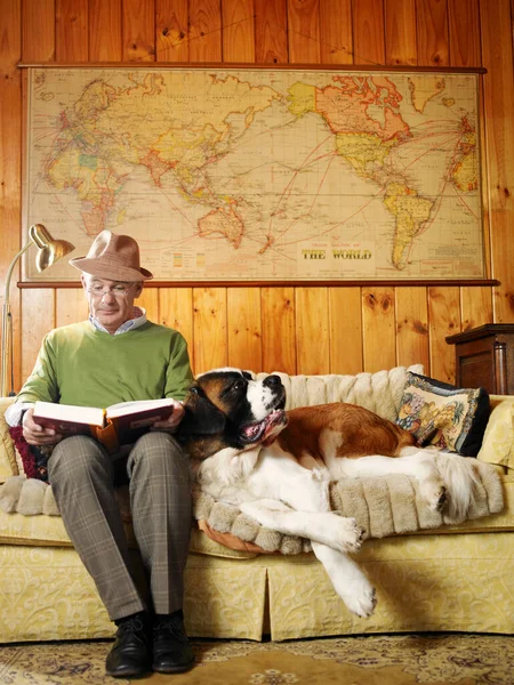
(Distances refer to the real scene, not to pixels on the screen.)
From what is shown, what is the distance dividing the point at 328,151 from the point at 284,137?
21cm

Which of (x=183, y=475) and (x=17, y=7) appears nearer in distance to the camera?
(x=183, y=475)

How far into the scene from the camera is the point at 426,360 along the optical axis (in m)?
3.18

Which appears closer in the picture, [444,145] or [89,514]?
[89,514]

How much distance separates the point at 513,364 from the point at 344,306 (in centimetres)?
80

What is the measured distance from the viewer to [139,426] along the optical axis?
1.76 metres

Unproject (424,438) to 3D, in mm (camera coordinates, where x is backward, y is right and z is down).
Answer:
(-2309, 551, 318)

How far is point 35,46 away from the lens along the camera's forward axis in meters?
3.15

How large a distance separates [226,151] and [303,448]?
1596 mm

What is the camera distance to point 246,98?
3.17 metres

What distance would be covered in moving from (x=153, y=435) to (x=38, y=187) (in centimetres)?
172

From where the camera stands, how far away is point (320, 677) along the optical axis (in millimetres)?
1570

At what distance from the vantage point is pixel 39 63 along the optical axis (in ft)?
10.2

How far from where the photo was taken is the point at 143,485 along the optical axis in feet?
5.78

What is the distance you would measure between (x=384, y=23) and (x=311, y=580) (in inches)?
102

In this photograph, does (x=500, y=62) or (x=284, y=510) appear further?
(x=500, y=62)

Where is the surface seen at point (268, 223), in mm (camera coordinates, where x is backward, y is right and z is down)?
(-3141, 54, -535)

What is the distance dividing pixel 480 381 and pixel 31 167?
2131 mm

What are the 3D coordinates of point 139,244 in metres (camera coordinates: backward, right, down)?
(-3.09, -0.52, -0.43)

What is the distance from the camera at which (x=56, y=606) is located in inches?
73.5

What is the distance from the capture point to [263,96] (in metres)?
3.18
